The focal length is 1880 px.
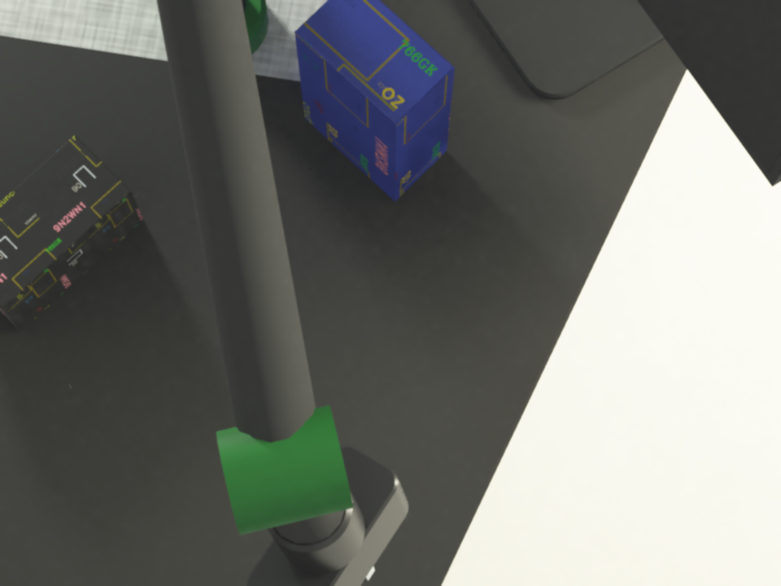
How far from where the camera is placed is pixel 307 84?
4.530 ft

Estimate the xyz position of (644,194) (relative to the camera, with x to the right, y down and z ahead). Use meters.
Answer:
(0.324, -0.126, 2.397)

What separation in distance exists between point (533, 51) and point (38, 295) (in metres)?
0.425

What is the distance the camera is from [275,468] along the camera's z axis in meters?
0.975

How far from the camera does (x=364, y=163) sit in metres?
1.431

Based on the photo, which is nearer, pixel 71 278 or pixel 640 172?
pixel 71 278

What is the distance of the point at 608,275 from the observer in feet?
7.776

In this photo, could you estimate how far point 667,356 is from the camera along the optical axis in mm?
2344

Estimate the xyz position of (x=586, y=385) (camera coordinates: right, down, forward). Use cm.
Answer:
(24.3, 11.5, 233.4)

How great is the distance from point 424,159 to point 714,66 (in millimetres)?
233

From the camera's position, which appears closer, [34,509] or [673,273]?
[34,509]

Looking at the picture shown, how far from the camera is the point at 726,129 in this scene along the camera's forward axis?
2.420m

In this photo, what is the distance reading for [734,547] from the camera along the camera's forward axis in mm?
2284

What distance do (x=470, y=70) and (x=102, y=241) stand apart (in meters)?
0.317

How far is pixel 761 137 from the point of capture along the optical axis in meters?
1.319

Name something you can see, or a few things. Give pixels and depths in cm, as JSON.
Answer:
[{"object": "box", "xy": [375, 90], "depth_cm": 128.6}]

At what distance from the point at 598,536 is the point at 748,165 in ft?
1.697
